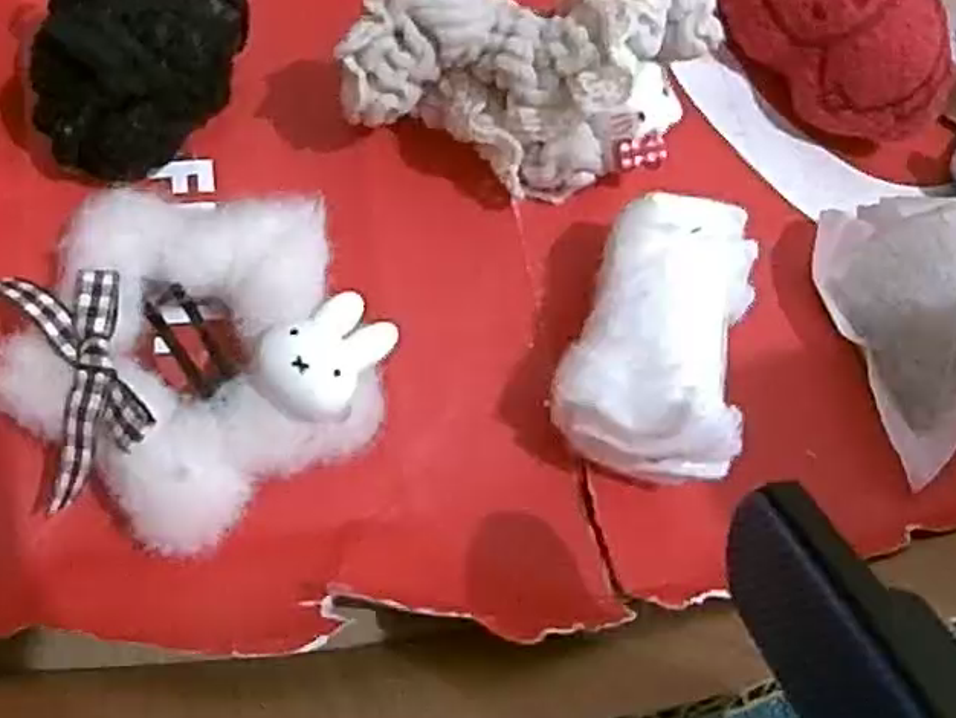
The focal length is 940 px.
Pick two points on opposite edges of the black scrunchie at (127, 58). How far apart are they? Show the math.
True size ≈ 3.7 cm
Edge pixels: (25, 61), (237, 61)
Size in pixels = 237 - 25 = 212 px
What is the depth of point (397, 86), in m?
0.158
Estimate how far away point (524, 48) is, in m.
0.153
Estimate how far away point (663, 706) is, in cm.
10.2
